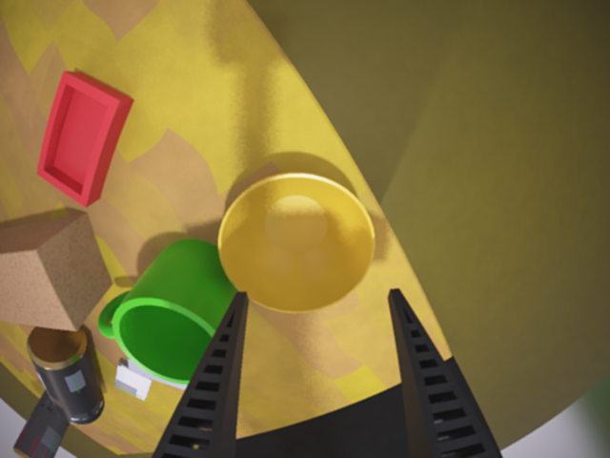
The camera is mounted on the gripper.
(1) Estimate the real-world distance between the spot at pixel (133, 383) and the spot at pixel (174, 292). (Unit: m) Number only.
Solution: 0.21
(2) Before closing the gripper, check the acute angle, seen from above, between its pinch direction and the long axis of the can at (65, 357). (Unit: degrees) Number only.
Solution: 72
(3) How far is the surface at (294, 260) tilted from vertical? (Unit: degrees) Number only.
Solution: 49
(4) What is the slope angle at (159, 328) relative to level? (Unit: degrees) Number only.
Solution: 89
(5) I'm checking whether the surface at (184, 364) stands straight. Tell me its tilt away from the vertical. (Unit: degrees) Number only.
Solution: 0
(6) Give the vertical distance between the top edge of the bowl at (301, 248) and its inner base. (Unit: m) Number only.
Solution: 0.04
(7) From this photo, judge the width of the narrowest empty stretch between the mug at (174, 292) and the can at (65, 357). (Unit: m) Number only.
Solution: 0.08
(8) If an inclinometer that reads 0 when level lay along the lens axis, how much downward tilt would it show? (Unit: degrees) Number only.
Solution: 66
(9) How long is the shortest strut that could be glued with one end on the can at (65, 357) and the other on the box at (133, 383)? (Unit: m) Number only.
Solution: 0.02
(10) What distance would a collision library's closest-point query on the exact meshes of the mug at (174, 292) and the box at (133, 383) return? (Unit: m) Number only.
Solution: 0.11
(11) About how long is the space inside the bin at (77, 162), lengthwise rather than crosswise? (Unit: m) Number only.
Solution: 0.06
